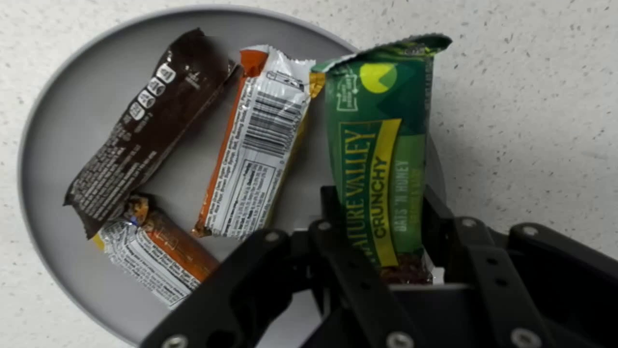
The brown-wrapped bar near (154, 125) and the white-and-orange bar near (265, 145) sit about 5.8 centimetres from each other.
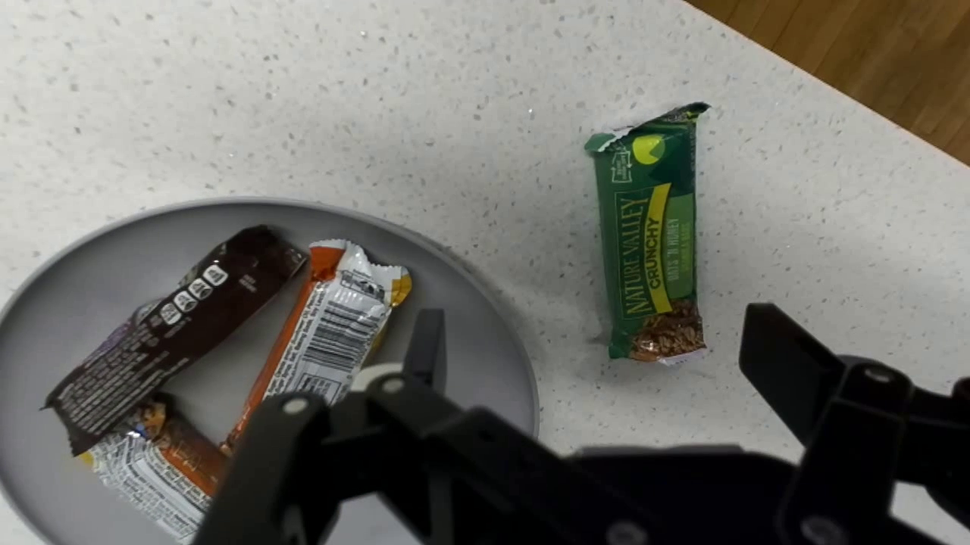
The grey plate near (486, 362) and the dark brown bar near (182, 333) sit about 14.0 centimetres from each other.
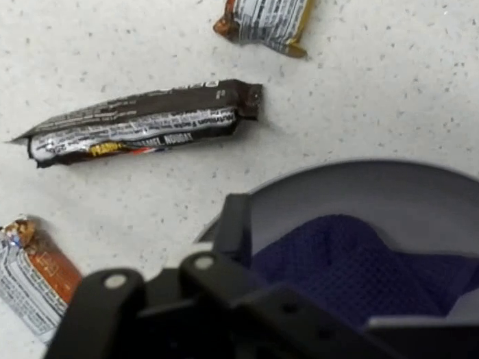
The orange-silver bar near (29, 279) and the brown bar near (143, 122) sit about 12.7 centimetres from each other.
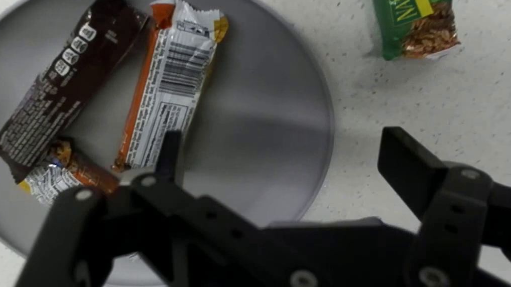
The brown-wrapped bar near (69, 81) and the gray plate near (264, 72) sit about 12.4 centimetres from each other.
